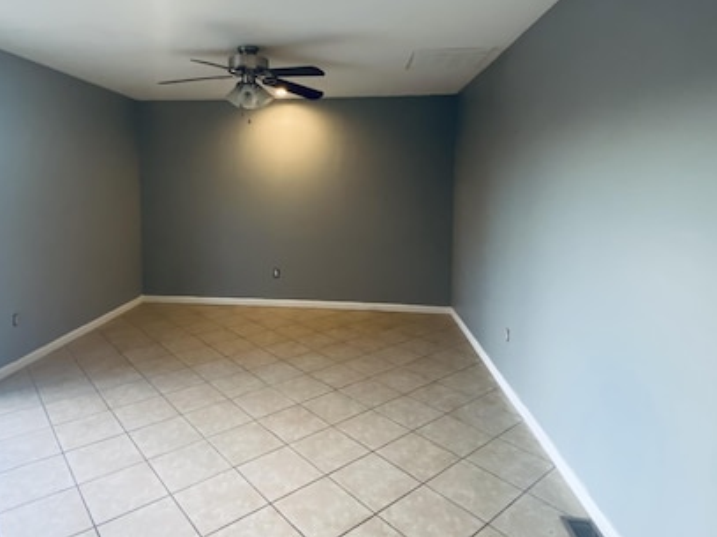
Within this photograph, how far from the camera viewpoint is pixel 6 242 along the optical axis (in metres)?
2.92

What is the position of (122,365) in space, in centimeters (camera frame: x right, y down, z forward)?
(-202, 80, 338)

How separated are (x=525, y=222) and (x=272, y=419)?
2.11m

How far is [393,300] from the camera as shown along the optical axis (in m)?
5.25

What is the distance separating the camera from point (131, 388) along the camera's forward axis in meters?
3.04

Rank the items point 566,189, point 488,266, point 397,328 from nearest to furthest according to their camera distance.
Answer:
point 566,189 < point 488,266 < point 397,328

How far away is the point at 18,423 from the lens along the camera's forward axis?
2522 mm

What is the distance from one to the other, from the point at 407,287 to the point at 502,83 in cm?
264

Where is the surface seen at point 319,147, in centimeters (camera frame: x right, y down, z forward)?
(-50, -149, 481)

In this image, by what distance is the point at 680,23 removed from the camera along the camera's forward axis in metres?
1.49

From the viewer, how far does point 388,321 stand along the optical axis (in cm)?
487

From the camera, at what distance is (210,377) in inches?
130

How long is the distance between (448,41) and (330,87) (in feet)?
5.32

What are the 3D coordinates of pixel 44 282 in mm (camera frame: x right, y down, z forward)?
(-2790, 119, 3354)

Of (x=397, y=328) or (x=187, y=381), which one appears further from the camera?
(x=397, y=328)

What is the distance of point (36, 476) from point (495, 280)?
10.7ft

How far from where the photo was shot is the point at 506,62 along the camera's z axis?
124 inches

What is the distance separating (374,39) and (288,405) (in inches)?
104

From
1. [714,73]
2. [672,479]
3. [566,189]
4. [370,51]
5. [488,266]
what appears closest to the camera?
[714,73]

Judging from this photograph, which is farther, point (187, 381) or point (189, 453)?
point (187, 381)

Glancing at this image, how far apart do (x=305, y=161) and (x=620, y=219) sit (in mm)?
3589

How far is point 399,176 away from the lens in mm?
4931
